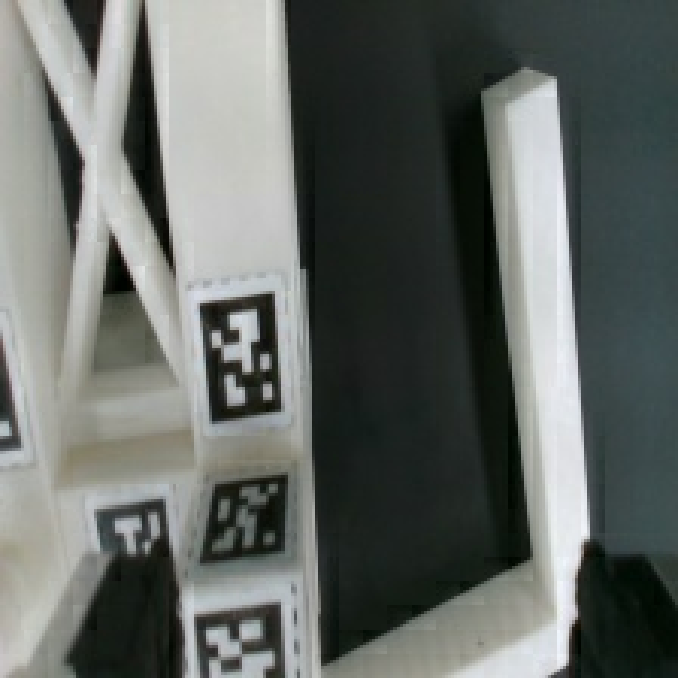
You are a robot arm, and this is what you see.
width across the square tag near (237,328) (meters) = 0.027
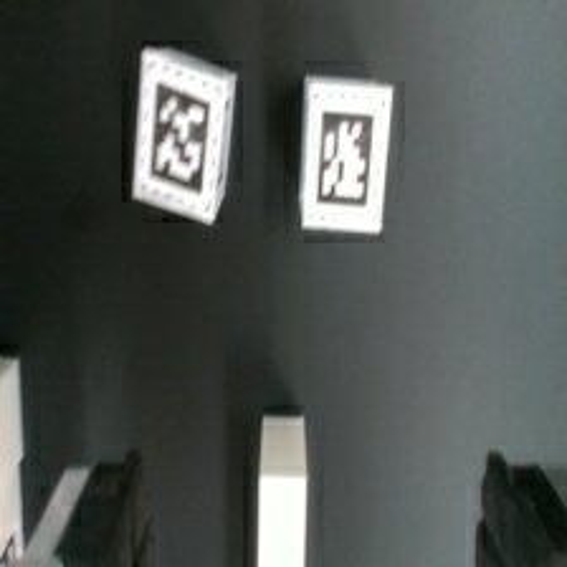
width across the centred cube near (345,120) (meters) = 0.032
